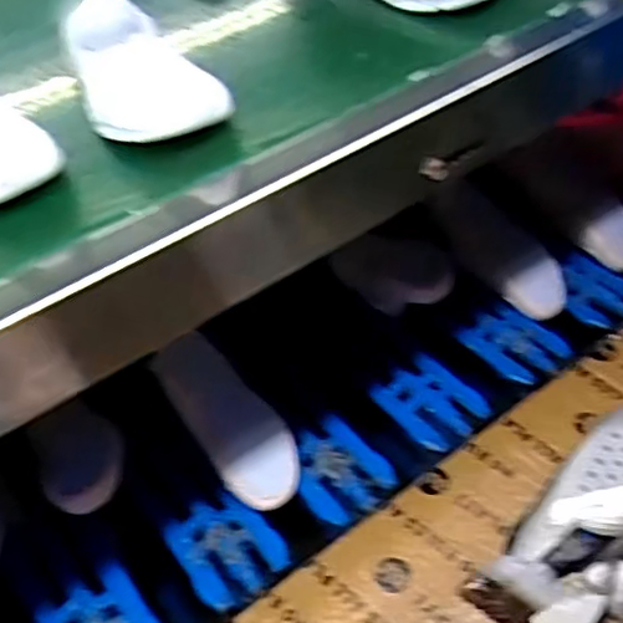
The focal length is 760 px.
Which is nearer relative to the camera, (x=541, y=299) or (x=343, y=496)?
(x=343, y=496)

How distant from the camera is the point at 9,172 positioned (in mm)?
514

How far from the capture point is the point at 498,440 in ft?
2.58

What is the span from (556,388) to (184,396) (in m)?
0.40

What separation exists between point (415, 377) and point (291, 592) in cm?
30.3

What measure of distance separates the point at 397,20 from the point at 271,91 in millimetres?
147

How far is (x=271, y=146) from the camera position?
0.55m

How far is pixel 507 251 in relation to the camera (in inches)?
37.15

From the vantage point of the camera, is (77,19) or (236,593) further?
(236,593)

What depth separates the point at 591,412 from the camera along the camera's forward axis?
2.622 ft

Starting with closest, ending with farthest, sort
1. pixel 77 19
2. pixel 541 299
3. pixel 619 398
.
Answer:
pixel 77 19, pixel 619 398, pixel 541 299

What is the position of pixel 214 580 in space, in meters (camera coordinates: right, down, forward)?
(-0.095, 0.265, 0.762)

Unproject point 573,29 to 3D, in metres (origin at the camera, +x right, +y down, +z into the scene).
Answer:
(0.210, -0.226, 0.600)

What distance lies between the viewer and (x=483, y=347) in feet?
3.02

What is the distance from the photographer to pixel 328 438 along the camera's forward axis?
33.90 inches

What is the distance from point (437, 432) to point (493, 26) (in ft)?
1.46

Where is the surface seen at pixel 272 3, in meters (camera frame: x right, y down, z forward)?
(-0.035, -0.281, 0.698)

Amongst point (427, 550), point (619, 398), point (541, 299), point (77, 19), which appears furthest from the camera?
point (541, 299)

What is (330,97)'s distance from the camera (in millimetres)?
586

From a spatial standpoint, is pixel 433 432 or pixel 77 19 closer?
pixel 77 19

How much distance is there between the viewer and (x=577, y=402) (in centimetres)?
81.0

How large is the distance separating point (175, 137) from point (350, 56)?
0.579 ft

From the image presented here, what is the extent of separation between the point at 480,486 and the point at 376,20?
0.45 m
